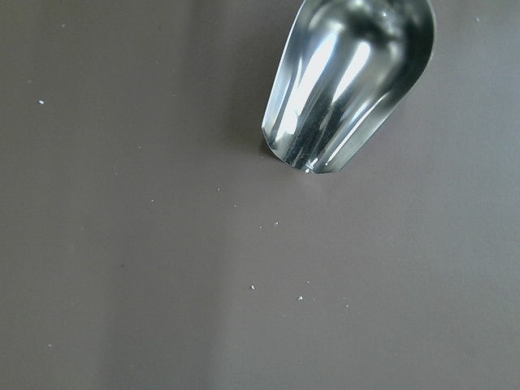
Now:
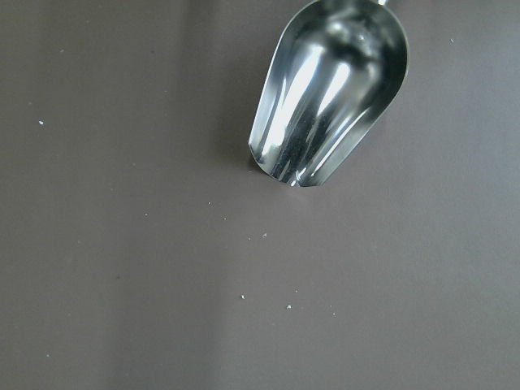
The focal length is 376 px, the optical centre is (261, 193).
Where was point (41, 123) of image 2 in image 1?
[41, 102]
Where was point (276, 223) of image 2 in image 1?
[288, 212]
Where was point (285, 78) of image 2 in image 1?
[301, 57]
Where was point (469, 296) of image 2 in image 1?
[487, 289]
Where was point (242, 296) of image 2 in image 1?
[252, 287]
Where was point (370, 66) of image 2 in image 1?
[392, 45]
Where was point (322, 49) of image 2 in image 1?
[341, 26]
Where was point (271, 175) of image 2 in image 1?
[284, 160]
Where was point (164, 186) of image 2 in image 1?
[171, 171]
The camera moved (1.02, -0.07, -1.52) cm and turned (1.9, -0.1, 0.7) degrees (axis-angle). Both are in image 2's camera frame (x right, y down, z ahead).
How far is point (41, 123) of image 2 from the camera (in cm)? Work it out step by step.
Match in image 1: (41, 102)
Lens distortion: small
Without the rotation = (41, 102) rotated by (-1.9, 0.1, -0.7) degrees = (42, 118)
Disparity in y = 118 - 123 = -5 px, too small to triangulate
Depth by eye ≈ 32.5 cm
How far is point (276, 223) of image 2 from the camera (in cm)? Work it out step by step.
Match in image 1: (288, 212)
Lens distortion: small
Without the rotation = (288, 212) rotated by (-1.9, 0.1, -0.7) degrees = (289, 224)
Disparity in x = 289 - 276 = 13 px
Pixels from centre = 289 - 261 = 28 px
Depth = (focal length × move right - pixels from centre × move ahead) / disparity = (376 × 1.02 - 28 × (-1.52)) / 13 = (383.52 - (-42.56)) / 13 = 426.08 / 13 = 32.8 cm
